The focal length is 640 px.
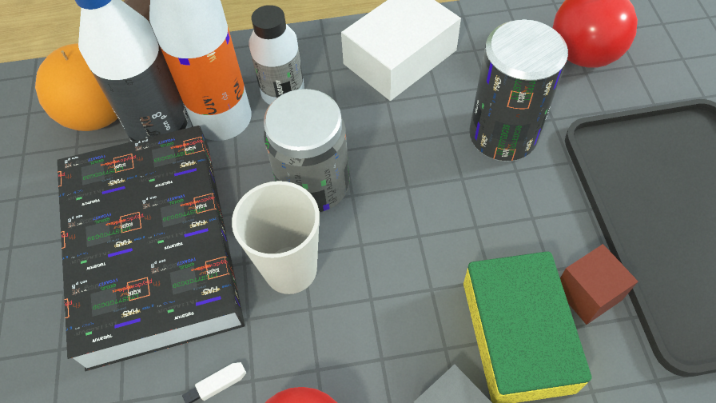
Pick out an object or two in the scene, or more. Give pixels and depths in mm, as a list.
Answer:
- cup [279,231]: 542 mm
- bottle [274,53]: 587 mm
- book [144,249]: 532 mm
- jar [308,145]: 498 mm

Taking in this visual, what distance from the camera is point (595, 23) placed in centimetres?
60.4

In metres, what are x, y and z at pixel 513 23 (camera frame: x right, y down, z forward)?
(0.129, -0.147, 0.530)

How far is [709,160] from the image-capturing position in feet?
1.956

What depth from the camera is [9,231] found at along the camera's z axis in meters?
0.585

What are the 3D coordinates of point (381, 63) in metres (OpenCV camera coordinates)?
(0.023, -0.132, 0.614)

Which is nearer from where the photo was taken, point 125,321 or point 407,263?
point 125,321

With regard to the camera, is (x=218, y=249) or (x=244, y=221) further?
(x=218, y=249)

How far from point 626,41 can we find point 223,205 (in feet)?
1.360

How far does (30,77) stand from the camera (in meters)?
0.681

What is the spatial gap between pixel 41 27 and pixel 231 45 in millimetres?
1344

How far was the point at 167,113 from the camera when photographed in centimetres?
58.3

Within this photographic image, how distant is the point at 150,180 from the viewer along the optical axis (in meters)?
0.567

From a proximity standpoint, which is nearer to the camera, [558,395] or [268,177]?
[558,395]

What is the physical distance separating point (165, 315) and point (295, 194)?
5.50 inches

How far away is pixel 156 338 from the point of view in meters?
0.506

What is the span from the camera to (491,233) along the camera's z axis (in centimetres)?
56.8

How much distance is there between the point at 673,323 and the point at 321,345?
28.5cm
